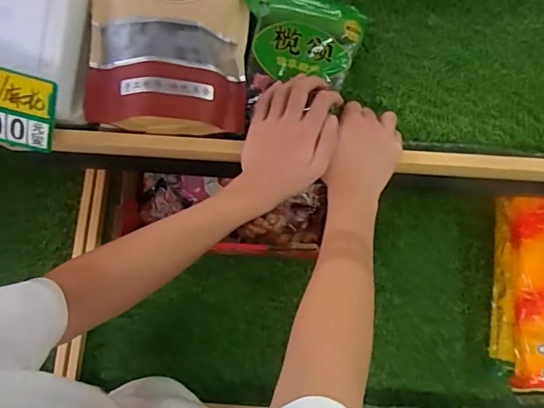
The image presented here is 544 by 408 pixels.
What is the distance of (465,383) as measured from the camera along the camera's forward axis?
0.90 metres

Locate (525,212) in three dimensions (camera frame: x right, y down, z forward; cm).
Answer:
(46.0, 1.5, 89.1)

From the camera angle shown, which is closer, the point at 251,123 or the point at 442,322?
the point at 251,123

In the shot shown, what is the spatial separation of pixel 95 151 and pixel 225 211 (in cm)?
19.6

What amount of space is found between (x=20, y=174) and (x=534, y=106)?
93.4cm

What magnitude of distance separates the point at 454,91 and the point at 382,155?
0.17 m

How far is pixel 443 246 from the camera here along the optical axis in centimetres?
96.4

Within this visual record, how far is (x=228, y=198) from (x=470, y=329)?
0.61 metres

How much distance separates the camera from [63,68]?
1.793 feet

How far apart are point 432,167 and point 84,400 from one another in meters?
0.45

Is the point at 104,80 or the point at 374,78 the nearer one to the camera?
the point at 104,80

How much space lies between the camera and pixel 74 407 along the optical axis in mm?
419

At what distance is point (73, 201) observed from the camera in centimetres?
97.4

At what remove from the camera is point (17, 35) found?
53.6 cm

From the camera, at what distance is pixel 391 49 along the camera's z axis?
2.114ft

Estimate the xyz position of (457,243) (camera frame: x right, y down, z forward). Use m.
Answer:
(0.366, 0.079, 0.967)

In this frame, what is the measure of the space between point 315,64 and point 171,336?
0.57 meters

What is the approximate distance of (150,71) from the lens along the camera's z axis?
54.4 centimetres

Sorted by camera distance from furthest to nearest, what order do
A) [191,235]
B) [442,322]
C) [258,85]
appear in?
[442,322] → [258,85] → [191,235]

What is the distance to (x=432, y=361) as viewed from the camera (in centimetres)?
89.5

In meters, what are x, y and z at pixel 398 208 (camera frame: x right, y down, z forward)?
(0.251, 0.008, 0.973)

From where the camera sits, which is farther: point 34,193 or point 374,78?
point 34,193

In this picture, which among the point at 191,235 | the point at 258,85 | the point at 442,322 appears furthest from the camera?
the point at 442,322
